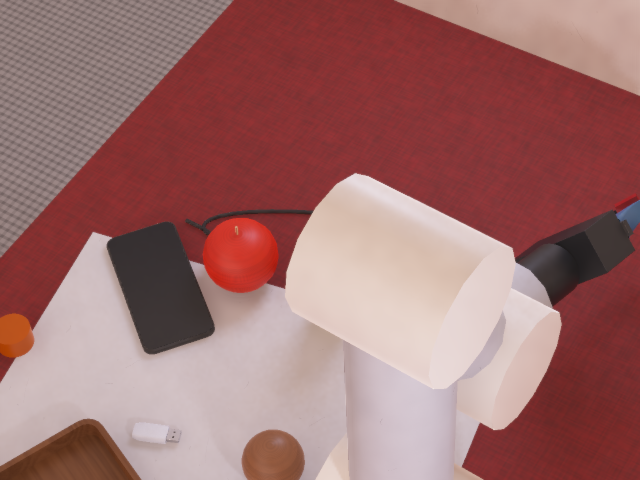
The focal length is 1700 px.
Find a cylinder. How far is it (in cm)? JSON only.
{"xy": [15, 335], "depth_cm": 163.5}
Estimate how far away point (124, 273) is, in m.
1.691
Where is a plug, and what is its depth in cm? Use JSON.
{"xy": [155, 433], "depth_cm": 157.3}
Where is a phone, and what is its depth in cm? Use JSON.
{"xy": [160, 288], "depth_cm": 167.7}
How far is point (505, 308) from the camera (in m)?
1.366
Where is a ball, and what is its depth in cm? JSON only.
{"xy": [273, 457], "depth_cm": 149.6}
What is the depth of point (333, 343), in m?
1.634
